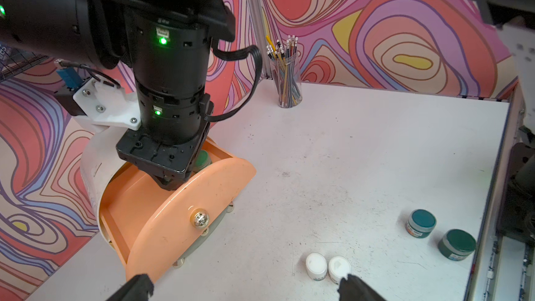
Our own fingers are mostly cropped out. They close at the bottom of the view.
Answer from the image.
(1) Measure the sideways offset of the dark-green-lidded plastic paint pot at (457,245) from the jaws. Measure in m. Just the number. Count right as positive.
Solution: +0.310
